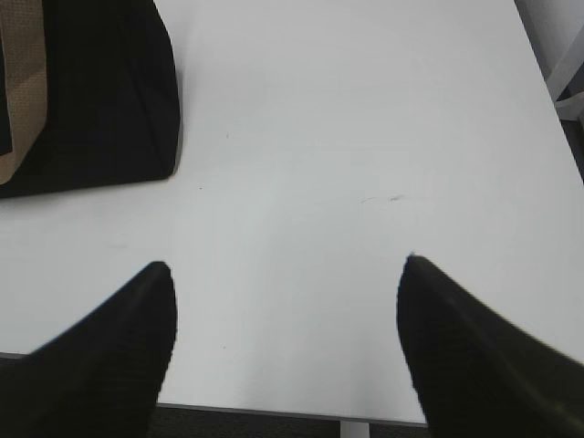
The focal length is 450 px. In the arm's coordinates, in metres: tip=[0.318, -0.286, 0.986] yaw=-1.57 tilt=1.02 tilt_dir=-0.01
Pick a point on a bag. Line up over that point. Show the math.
Bag: pixel (91, 90)
Where the gripper would land: (279, 421)
Error right in the image ≈ -0.136 m
Error up in the image ≈ 0.206 m
Image right, in the arm's axes = (cos(yaw), sin(yaw)) = (cos(-1.57), sin(-1.57)) = (0.001, -1.000)
Image up, in the arm's axes = (-sin(yaw), cos(yaw)) = (1.000, 0.001)
Move = error right * image right + error up * image up = -0.136 * (0.001, -1.000) + 0.206 * (1.000, 0.001) = (0.206, 0.136) m
Target = tip + move = (0.318, -0.286) + (0.206, 0.136) = (0.524, -0.150) m
Distance to move = sqrt(0.206^2 + 0.136^2) = 0.247 m
Lined up before the move (within 0.02 m)? 0.247 >= 0.02, so no
